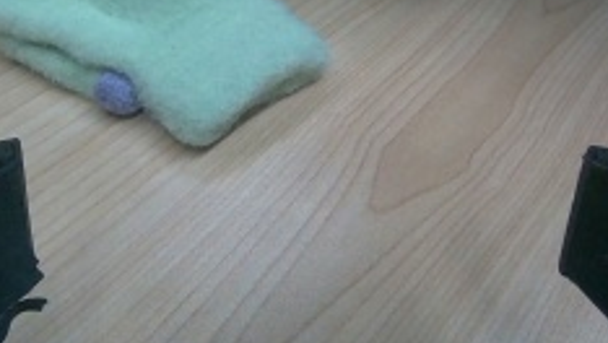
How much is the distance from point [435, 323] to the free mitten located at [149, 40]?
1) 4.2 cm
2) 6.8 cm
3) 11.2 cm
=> 3
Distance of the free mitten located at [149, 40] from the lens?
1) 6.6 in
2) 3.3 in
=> 1
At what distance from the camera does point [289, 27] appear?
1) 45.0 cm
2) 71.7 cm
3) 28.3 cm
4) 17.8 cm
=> 4
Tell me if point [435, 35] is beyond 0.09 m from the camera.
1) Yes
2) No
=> 1
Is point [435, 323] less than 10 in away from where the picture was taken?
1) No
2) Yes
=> 2
